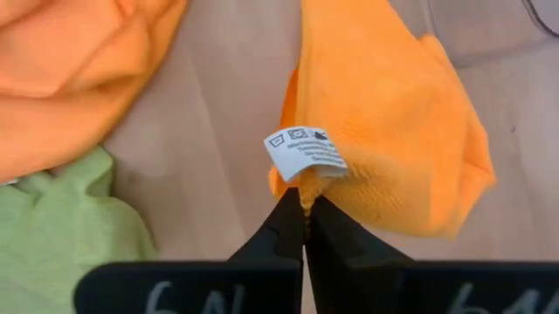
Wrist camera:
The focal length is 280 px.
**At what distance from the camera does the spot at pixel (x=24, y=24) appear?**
240 mm

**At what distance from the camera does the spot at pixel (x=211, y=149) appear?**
273 mm

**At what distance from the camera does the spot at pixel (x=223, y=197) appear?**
276 mm

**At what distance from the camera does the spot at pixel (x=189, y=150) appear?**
273 mm

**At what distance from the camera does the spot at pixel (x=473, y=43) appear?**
267 mm

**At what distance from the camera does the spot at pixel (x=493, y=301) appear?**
37 mm

